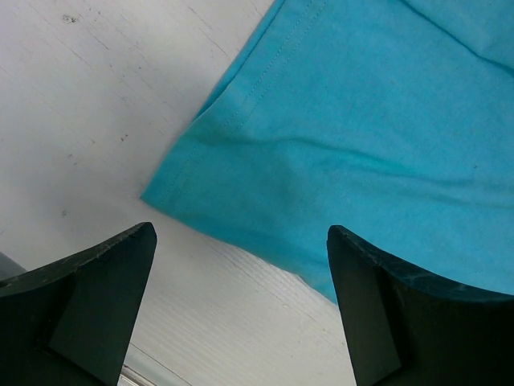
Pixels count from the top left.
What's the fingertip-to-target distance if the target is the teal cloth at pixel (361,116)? About 9.5 centimeters.
